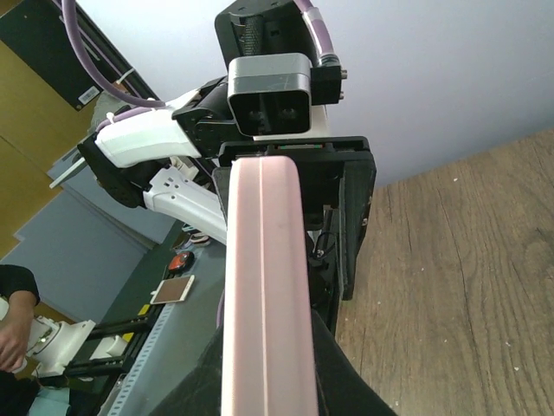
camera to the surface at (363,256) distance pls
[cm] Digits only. 57.8
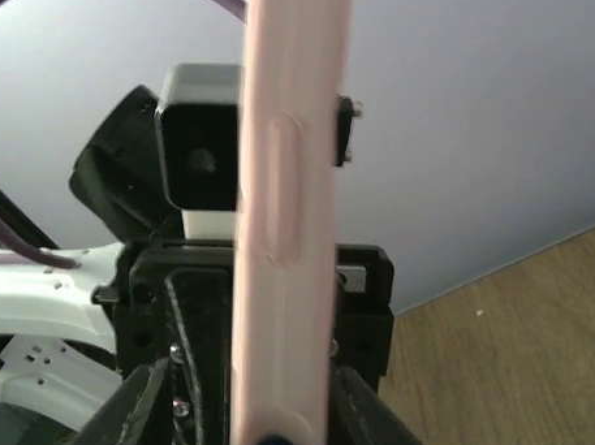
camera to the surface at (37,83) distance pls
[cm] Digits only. 60.5
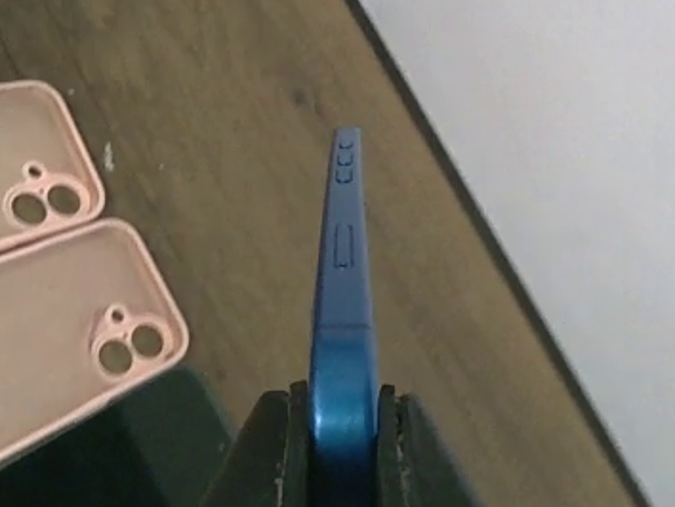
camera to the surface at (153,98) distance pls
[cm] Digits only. 40.8
